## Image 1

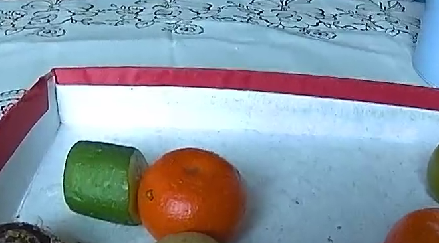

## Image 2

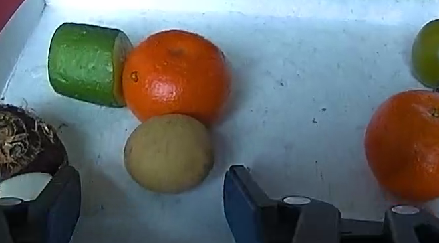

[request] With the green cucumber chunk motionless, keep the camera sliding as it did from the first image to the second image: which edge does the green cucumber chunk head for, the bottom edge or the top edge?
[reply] the top edge
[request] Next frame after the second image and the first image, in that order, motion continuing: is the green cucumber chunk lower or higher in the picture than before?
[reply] lower
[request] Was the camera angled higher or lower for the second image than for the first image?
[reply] lower
